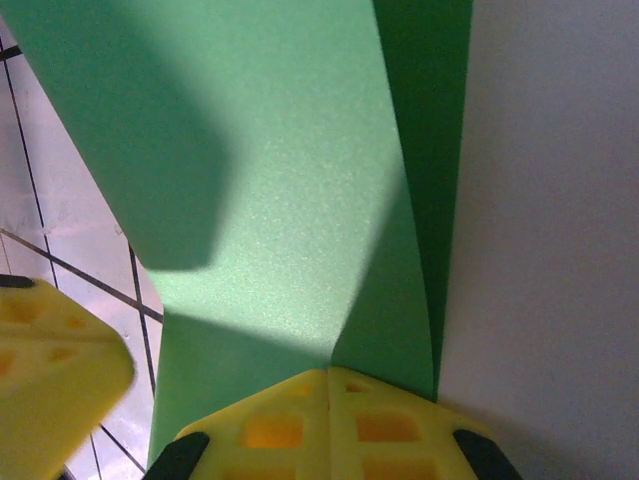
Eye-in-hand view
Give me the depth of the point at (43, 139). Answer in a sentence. Seen from the camera, the point at (43, 139) lies at a depth of 17.8 centimetres.
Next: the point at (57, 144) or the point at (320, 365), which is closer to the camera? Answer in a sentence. Looking at the point at (57, 144) and the point at (320, 365), the camera sits closer to the point at (320, 365).
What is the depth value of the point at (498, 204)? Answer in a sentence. From the look of it, the point at (498, 204) is 6.1 centimetres from the camera.
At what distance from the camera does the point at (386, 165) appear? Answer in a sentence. Measured from the camera, the point at (386, 165) is 6.6 centimetres away.
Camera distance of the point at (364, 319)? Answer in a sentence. The point at (364, 319) appears at a camera distance of 8.0 centimetres.
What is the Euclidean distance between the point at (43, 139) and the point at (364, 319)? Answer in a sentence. The distance of the point at (43, 139) from the point at (364, 319) is about 17.8 centimetres.
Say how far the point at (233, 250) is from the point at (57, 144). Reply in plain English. Straight-line distance, the point at (233, 250) to the point at (57, 144): 12.4 centimetres.
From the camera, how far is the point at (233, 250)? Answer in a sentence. Measured from the camera, the point at (233, 250) is 9.8 centimetres away.
